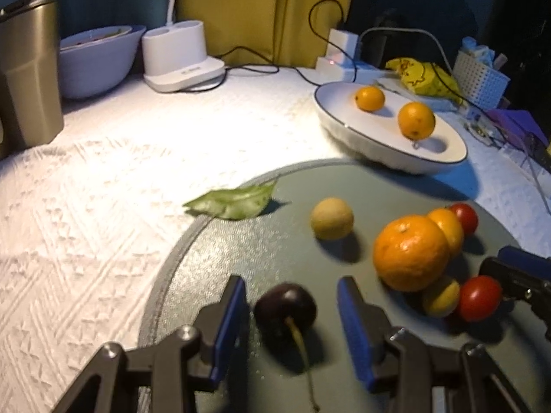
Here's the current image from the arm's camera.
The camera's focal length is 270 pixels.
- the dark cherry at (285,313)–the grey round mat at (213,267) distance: 5 centimetres
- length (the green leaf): 6 centimetres
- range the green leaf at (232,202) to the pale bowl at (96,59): 25 centimetres
